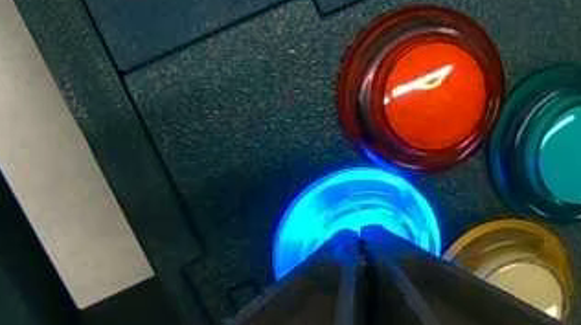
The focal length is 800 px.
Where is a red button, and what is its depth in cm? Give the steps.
Position in the image: (420, 92)
Edge pixels: (405, 165), (436, 9)
Size in the image = √((436 - 405)² + (165 - 9)²) = 159 px
Real size ≈ 3.0 cm
Depth = focal length · real size / size in the image = 800 · 3.0 / 159 = 15.1 cm
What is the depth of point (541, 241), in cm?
16.3
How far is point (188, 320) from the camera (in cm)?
15.3
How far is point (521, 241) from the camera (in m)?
0.162
